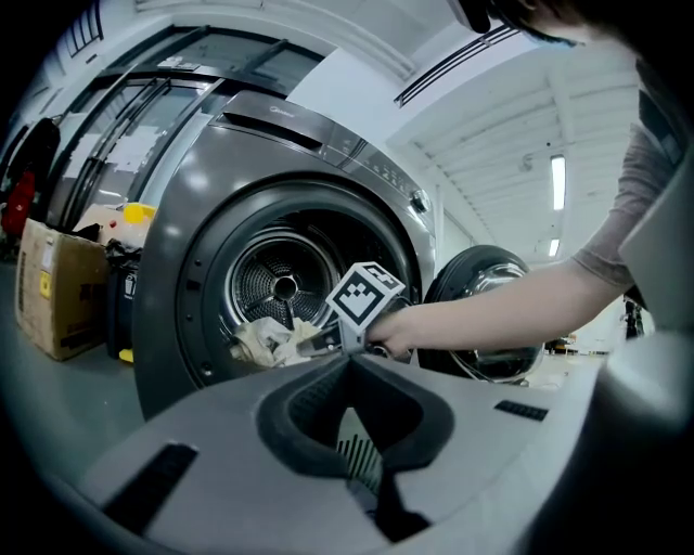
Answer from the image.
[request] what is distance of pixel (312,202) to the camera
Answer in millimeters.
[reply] Around 252 millimeters.
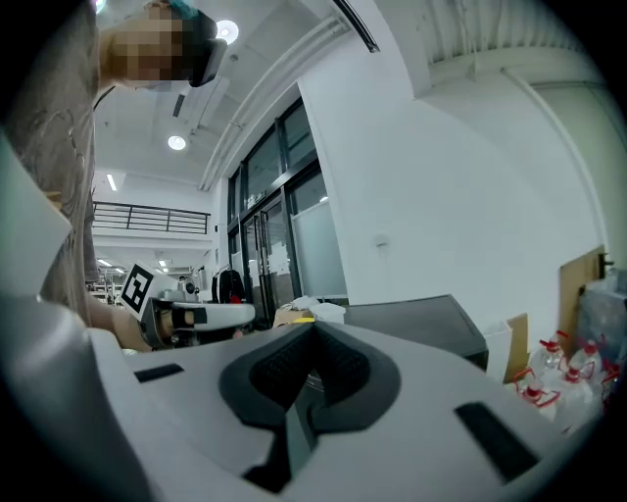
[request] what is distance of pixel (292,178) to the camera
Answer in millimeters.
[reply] Around 2168 millimeters.
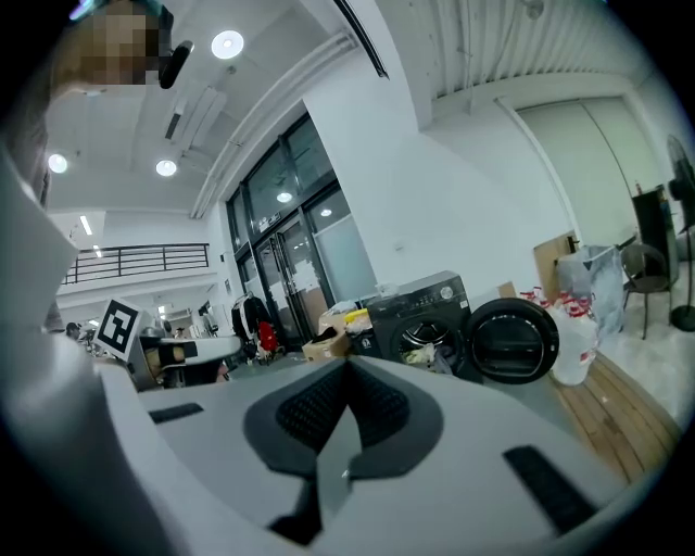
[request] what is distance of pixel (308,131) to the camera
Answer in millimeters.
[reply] Around 2581 millimeters.
